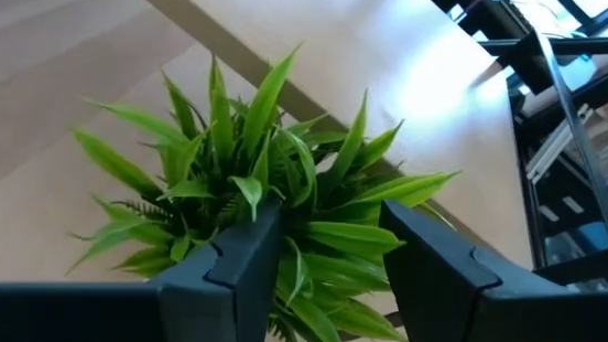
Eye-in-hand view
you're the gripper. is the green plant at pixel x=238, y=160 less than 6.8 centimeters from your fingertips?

yes

